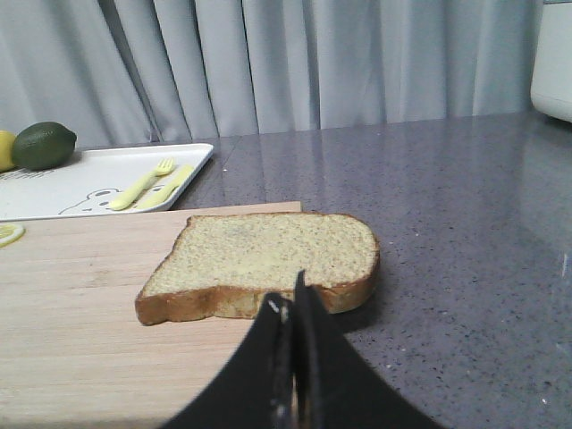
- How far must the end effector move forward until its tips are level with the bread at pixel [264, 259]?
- 0.149 m
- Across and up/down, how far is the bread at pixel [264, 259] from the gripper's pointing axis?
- left: 0.016 m, then down: 0.059 m
